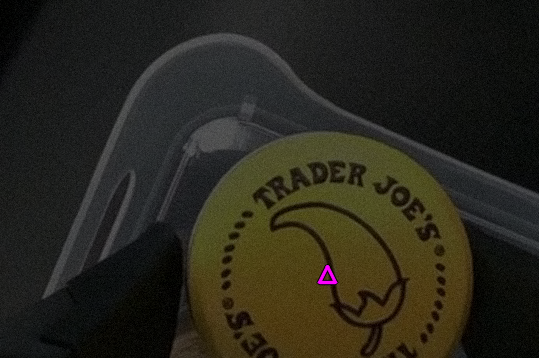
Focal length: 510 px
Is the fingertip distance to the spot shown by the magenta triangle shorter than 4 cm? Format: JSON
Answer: {"answer": true}
